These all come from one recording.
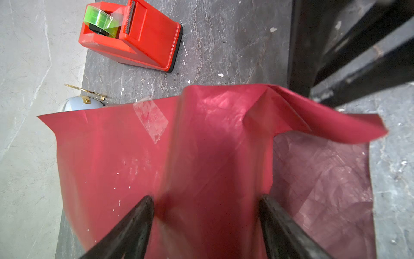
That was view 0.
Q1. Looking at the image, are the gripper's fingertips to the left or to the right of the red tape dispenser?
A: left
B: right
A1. B: right

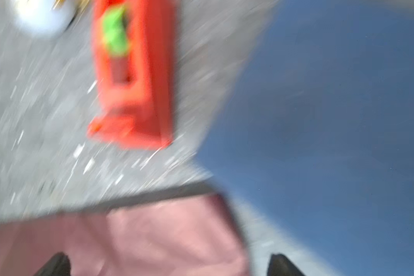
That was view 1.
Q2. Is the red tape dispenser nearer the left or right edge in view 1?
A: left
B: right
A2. A: left

